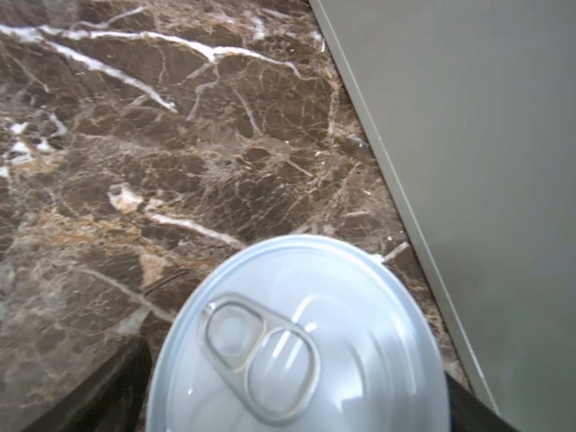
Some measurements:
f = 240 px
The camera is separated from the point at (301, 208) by 139 millimetres.
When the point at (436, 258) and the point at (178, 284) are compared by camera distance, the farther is the point at (436, 258).
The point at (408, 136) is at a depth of 135 millimetres.
